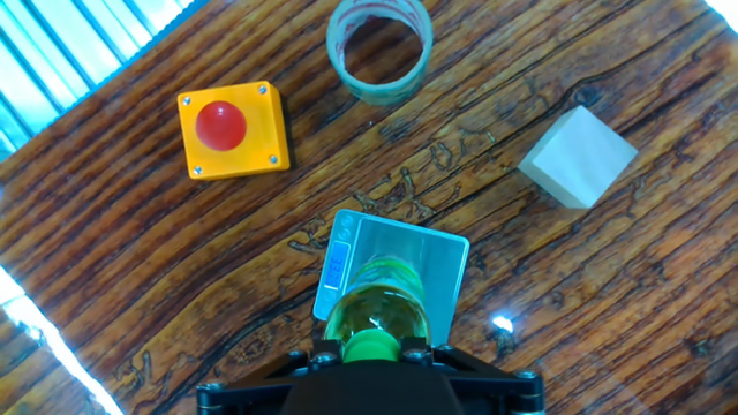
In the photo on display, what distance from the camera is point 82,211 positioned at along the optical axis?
502 mm

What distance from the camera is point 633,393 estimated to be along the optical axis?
0.48 m

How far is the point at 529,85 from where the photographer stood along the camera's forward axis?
475 mm

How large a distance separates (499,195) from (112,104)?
0.38 meters

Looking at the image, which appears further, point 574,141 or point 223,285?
point 223,285

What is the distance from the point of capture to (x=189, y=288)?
19.65 inches

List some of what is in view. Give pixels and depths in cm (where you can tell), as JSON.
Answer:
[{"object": "red button", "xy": [232, 129], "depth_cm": 41.2}, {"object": "blue display", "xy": [336, 268], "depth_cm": 48.0}, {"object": "wooden cube", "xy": [575, 157], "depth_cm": 41.4}, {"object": "cap", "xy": [373, 345]}, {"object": "clear round jar", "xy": [379, 46]}]

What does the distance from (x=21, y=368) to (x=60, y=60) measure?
0.996 feet

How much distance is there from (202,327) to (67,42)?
307 mm

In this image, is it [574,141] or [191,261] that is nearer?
[574,141]

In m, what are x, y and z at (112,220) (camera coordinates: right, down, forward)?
(-0.250, 0.006, 0.501)

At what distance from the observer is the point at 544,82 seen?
18.67 inches

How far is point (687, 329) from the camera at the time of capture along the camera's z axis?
0.47m

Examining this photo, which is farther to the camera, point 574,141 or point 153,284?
point 153,284

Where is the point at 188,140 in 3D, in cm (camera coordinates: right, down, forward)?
(-15.3, -6.2, 43.3)

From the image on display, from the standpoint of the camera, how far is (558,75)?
473 millimetres

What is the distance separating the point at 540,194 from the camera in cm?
47.7

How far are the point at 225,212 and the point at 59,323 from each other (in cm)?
19.6
